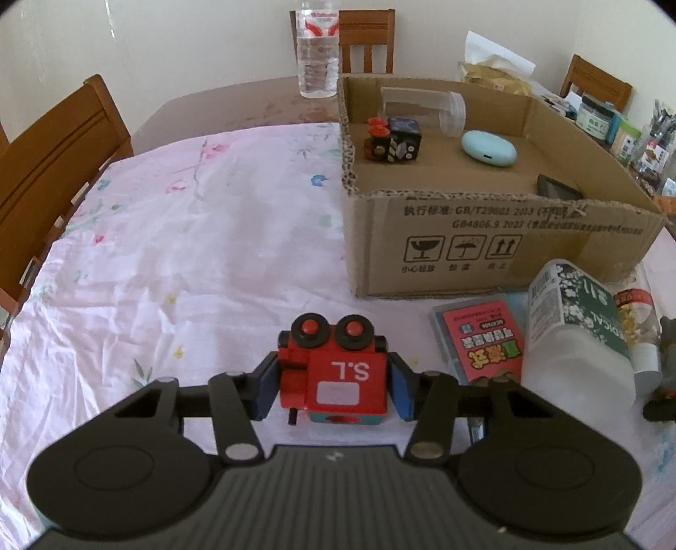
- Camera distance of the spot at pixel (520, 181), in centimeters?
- 24.8 centimeters
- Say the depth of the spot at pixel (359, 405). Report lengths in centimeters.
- 12.4 centimeters
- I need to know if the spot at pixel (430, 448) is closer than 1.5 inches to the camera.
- No
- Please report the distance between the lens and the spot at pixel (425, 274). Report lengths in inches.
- 6.8 inches
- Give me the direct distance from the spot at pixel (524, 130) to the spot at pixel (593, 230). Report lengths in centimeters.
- 26.1 centimeters
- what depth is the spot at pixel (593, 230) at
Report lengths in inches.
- 5.6 inches
